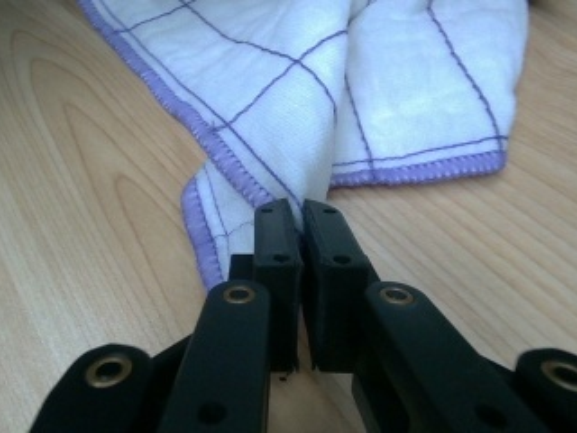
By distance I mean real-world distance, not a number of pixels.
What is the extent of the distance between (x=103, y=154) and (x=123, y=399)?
0.118m

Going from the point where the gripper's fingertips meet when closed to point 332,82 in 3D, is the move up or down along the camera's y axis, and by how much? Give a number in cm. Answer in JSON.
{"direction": "up", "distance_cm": 5.1}

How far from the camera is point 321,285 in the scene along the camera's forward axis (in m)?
0.076

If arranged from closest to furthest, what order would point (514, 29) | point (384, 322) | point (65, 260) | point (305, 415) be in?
point (384, 322) → point (305, 415) → point (65, 260) → point (514, 29)

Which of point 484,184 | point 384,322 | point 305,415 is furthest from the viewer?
point 484,184

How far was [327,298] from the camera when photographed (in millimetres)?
76

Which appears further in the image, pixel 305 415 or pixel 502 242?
pixel 502 242

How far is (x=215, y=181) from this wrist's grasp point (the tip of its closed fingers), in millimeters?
32

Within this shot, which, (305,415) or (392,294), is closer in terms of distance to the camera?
(392,294)

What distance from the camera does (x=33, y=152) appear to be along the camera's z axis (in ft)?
0.478

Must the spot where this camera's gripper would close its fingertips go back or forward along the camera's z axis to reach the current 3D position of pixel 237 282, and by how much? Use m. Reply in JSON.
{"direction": "back", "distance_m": 0.039}

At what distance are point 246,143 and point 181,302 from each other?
0.182 feet

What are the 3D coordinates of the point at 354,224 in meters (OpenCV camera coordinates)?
(0.022, 0.003, 0.134)

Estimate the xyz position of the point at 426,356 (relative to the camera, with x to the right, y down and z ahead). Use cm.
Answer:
(2.0, 2.0, 5.8)

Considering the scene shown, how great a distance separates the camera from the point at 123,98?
163 mm

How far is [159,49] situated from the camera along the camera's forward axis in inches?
7.00

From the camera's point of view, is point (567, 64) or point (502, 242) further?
point (567, 64)

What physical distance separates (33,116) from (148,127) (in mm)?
52

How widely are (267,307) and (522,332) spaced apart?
0.088m

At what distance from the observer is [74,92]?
0.164 m

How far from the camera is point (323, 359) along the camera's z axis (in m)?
0.079

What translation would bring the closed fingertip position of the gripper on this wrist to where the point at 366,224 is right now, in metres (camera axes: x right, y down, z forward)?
(0.027, -0.004, 0.021)

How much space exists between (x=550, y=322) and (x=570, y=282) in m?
0.016

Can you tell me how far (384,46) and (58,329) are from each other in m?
0.164

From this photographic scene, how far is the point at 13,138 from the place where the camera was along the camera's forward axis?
0.491 feet

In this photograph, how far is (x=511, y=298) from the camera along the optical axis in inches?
4.83

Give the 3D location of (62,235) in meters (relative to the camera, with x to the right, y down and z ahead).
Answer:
(-0.077, 0.006, 0.127)
